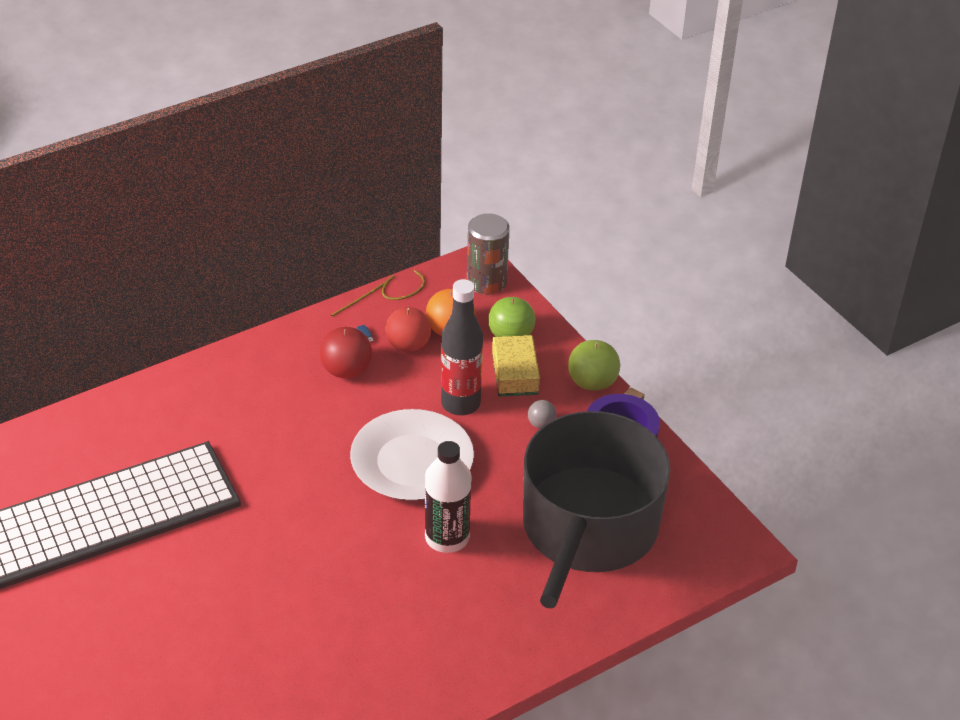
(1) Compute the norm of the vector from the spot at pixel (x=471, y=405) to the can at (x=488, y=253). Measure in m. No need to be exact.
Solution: The Euclidean distance from the spot at pixel (x=471, y=405) to the can at (x=488, y=253) measures 0.3 meters.
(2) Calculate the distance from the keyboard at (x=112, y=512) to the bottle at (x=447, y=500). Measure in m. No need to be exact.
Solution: The Euclidean distance from the keyboard at (x=112, y=512) to the bottle at (x=447, y=500) measures 0.5 meters.
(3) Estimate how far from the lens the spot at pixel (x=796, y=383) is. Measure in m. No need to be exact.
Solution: The camera sees the spot at pixel (x=796, y=383) at a depth of 3.6 meters.
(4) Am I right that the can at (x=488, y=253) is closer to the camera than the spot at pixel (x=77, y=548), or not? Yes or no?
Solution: No.
